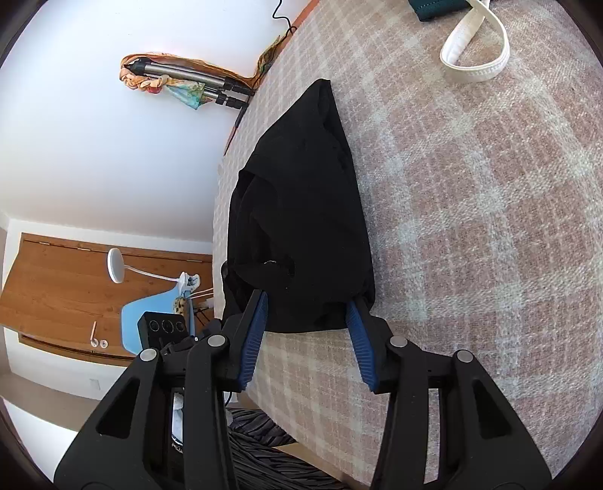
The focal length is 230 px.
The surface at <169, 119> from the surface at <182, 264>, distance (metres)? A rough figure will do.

Best guess: 1.33 metres.

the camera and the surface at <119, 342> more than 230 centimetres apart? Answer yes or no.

No.

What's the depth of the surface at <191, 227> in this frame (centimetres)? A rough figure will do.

Roughly 144 centimetres from the viewpoint.

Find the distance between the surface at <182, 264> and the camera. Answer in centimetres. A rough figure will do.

I'd estimate 162 centimetres.

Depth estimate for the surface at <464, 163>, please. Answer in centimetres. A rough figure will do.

About 8 centimetres.

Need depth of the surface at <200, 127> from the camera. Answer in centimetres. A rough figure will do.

About 60 centimetres.

